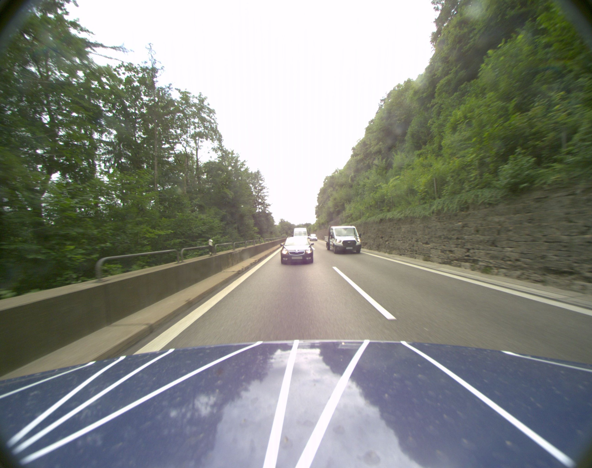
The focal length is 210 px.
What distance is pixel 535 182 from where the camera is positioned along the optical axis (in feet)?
19.5

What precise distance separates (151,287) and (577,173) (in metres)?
10.3

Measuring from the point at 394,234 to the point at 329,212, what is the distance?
39.4 metres

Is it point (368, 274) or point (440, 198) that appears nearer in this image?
point (368, 274)

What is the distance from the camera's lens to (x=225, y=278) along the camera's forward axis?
25.2 feet

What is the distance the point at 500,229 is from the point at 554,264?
6.08 feet

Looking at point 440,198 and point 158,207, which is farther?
point 158,207

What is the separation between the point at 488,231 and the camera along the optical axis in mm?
7080

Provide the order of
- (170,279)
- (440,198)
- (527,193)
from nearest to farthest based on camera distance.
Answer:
(170,279)
(527,193)
(440,198)

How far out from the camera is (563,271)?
487cm

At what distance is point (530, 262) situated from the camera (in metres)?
5.58

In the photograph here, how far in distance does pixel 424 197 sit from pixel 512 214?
554cm

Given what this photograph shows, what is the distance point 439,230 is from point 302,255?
22.7 feet

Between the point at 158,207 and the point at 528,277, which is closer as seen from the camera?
the point at 528,277

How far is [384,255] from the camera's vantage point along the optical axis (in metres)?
14.4

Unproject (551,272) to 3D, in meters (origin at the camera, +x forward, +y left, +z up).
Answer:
(5.13, -6.27, -0.89)

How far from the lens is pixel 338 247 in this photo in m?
17.1

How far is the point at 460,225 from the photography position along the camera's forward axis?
27.7ft

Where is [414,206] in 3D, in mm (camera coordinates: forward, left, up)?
(12184, -6901, 1758)

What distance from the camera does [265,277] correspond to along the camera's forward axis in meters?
8.32

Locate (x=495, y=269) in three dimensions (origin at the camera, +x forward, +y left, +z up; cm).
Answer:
(652, -623, -102)

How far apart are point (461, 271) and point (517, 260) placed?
195cm

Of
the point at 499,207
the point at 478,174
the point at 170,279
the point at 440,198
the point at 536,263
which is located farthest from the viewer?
the point at 440,198
